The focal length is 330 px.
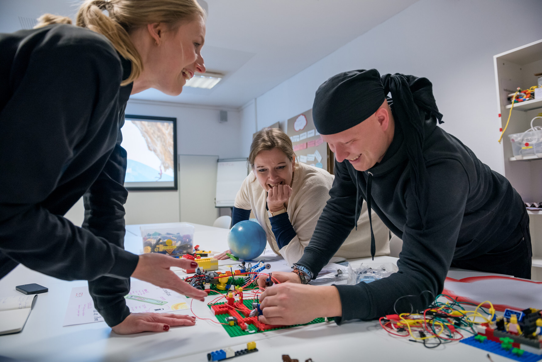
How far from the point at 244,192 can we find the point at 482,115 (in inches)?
82.7

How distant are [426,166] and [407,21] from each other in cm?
311

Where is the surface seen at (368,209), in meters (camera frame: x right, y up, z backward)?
(0.42, -0.12, -1.43)

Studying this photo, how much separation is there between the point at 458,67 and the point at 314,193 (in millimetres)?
2103

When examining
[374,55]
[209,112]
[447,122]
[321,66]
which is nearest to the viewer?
[447,122]

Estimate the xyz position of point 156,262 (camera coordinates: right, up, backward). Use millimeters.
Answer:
(-241, -171, -695)

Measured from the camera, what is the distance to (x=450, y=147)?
0.97 meters

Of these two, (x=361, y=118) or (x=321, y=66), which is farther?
(x=321, y=66)

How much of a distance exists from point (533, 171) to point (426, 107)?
6.75ft

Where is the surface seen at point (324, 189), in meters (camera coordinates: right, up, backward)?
(0.30, -0.05, -1.86)

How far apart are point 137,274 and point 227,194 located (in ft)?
19.8

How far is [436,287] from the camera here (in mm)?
893

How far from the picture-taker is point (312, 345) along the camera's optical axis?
777mm

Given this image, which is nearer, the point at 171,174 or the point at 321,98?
the point at 321,98

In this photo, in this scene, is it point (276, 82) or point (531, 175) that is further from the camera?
point (276, 82)

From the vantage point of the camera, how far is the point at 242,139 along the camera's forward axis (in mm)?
7238

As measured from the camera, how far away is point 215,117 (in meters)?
7.19

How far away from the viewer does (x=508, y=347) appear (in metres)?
0.71

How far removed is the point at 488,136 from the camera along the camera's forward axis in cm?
273

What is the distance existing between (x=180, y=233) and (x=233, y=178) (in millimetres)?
4651

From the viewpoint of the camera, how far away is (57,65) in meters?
0.55

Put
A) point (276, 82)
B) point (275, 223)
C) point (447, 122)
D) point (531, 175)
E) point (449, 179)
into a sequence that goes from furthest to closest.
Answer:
point (276, 82) → point (447, 122) → point (531, 175) → point (275, 223) → point (449, 179)

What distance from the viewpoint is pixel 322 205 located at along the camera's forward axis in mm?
1818
